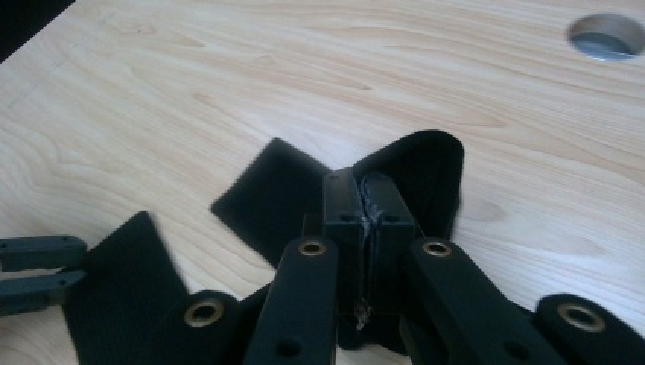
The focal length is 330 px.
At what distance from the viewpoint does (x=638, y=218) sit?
17.9cm

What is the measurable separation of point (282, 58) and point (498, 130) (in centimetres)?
18.2

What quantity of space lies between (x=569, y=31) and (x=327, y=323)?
300mm

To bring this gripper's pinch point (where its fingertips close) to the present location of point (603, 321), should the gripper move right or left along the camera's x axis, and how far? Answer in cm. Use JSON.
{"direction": "right", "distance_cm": 3.9}

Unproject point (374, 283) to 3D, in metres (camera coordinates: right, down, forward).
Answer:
(0.013, 0.025, 0.081)

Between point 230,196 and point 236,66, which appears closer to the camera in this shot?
point 230,196

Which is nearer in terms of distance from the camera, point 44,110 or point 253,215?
point 253,215

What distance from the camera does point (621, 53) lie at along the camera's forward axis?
22.8 centimetres

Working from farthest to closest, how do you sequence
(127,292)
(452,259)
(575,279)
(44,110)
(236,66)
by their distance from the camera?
(44,110), (236,66), (127,292), (575,279), (452,259)

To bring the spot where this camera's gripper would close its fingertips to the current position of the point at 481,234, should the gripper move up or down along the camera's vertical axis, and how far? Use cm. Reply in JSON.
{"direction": "down", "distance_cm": 2.2}

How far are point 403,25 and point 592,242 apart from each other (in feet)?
0.69

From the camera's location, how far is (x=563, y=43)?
241 mm

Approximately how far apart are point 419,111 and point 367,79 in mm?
51

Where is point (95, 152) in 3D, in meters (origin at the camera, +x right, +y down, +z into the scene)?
(-0.190, -0.026, 0.275)

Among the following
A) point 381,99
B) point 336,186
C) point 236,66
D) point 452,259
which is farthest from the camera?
point 236,66

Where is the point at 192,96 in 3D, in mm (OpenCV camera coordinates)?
(-112, -75, 286)

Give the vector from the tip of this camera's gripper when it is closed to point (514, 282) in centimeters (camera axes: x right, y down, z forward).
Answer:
(9.5, 4.5, 6.3)

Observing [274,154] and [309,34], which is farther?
[309,34]

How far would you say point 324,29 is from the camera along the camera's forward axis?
295 mm

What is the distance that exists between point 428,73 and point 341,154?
0.09m

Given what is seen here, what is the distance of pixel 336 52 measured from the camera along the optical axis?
0.28 meters

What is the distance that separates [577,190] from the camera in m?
0.19

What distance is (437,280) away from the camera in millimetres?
64

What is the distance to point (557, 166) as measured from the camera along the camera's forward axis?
200mm

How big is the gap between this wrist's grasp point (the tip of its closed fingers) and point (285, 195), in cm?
11.6

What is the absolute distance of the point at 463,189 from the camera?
0.669ft

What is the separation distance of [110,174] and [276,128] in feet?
0.45
